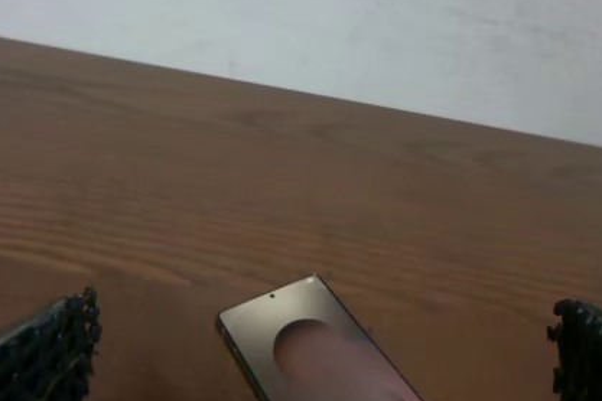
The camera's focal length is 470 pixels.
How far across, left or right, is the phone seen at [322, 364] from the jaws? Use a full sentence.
Compared with the fingertips, the phone seen at [322, 364] sits off to the side by 0.3 inches left.
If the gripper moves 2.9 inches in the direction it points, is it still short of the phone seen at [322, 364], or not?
yes
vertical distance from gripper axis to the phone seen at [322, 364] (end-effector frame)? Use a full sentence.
In the gripper's own frame, the phone seen at [322, 364]'s up/down displacement from the approach line is 6.0 inches down.
